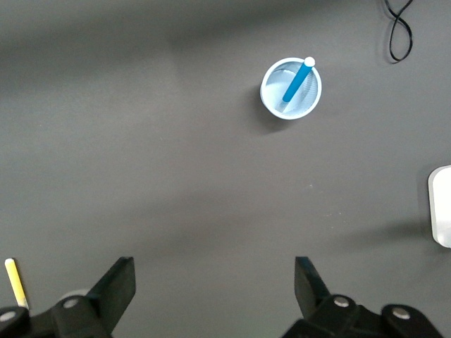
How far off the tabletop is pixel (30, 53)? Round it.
0 centimeters

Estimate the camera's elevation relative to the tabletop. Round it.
53 centimeters

